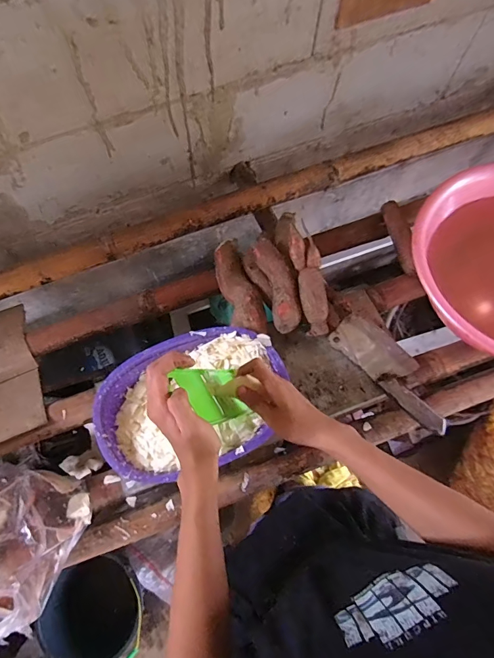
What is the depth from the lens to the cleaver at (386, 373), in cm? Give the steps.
Opposite edges: (338, 324), (446, 423)
True size across the view ≈ 25.6 cm
Size in pixels = √((446 − 338)² + (423 − 324)²) = 147 px
Focal length ≈ 390 px
Depth = focal length × true size / size in pixels = 390 × 25.6 / 147 = 67.9 cm
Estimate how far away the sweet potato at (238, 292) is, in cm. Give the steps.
Opposite edges: (225, 241), (257, 333)
True size across the view ≈ 17.7 cm
Size in pixels = √((257 − 225)² + (333 − 241)²) = 97 px
Depth = focal length × true size / size in pixels = 390 × 17.7 / 97 = 71.2 cm
